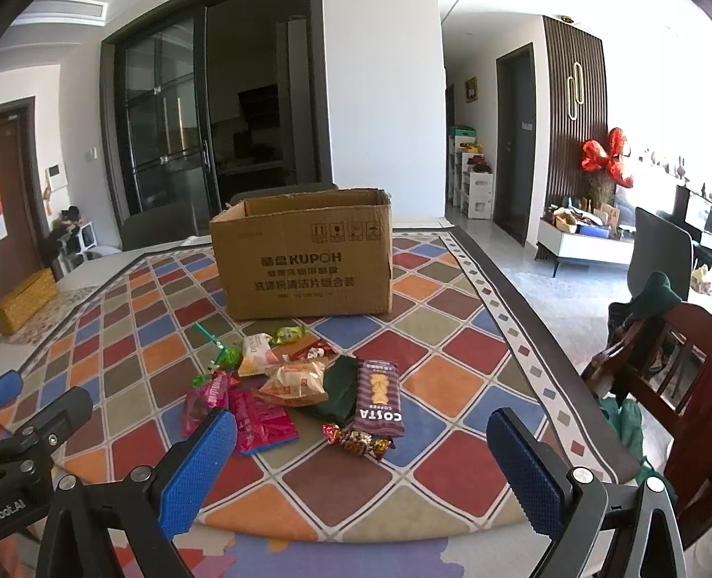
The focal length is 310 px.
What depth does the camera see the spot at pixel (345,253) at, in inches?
14.6 in.
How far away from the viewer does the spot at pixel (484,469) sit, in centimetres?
19.9 cm.
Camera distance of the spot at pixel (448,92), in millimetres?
4026 mm.
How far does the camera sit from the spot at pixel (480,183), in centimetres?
333.6 cm.
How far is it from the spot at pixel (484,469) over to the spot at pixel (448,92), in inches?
206.8 in.
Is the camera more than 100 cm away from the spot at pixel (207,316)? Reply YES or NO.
NO.
